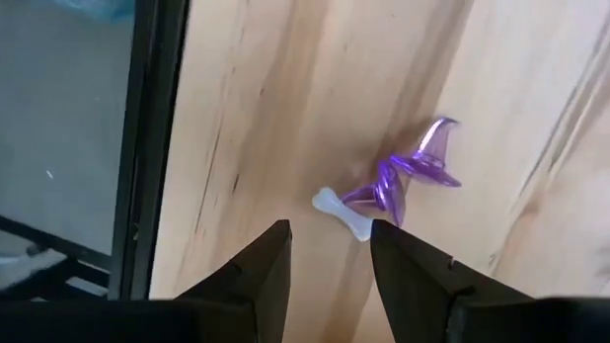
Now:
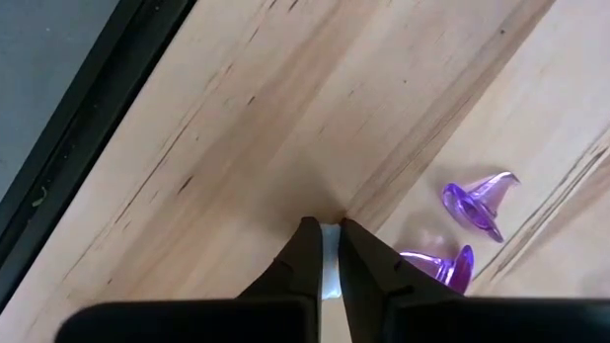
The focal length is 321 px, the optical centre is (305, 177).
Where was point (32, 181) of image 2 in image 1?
[126, 220]
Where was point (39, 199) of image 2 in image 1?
[136, 233]
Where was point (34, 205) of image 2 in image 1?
[134, 239]
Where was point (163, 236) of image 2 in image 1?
[235, 231]
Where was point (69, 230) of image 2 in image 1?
[165, 249]
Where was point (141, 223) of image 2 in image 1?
[214, 226]
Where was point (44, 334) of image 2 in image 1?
hidden
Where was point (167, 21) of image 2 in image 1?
[171, 52]
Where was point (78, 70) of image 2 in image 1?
[124, 121]
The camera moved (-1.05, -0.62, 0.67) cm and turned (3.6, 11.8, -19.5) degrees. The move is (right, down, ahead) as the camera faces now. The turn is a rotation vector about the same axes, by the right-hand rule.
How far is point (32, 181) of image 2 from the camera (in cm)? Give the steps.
Same point in image 1: (126, 220)
Lens distortion: small
Corrected for the turn = (126, 220) rotated by (-3.6, -11.8, 19.5) degrees = (18, 164)
Parallax in y = 164 - 181 = -17 px
Pixels from centre = 164 - 177 = -13 px
Depth = (focal length × move down - pixels from centre × move ahead) / parallax = (321 × (-0.62) - (-13) × 0.67) / (-17) = (-199.02 - (-8.71)) / (-17) = -190.31 / (-17) = 11.2 cm
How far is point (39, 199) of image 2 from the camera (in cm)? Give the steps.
Same point in image 1: (136, 233)
Lens distortion: small
Corrected for the turn = (136, 233) rotated by (-3.6, -11.8, 19.5) degrees = (24, 182)
Parallax in y = 182 - 199 = -17 px
Pixels from centre = 182 - 177 = 5 px
Depth = (focal length × move down - pixels from centre × move ahead) / parallax = (321 × (-0.62) - 5 × 0.67) / (-17) = (-199.02 - 3.35) / (-17) = -202.37 / (-17) = 11.9 cm
